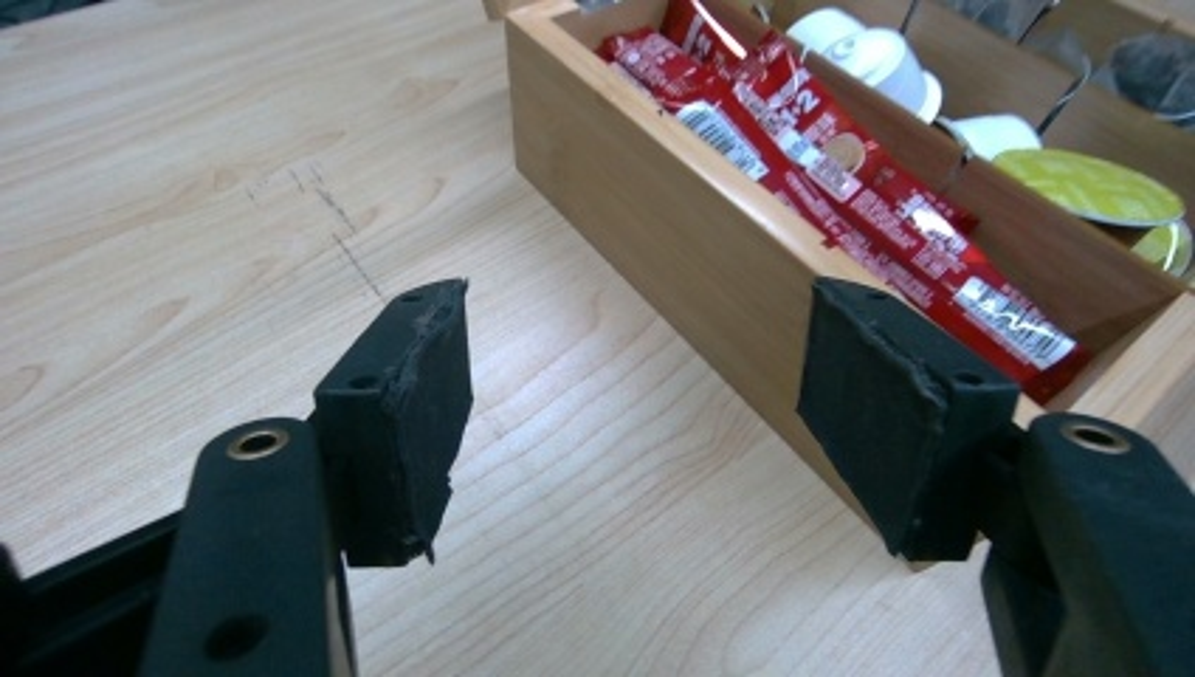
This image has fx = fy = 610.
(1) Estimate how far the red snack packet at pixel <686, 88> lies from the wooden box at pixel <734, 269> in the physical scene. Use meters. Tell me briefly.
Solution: ~0.063 m
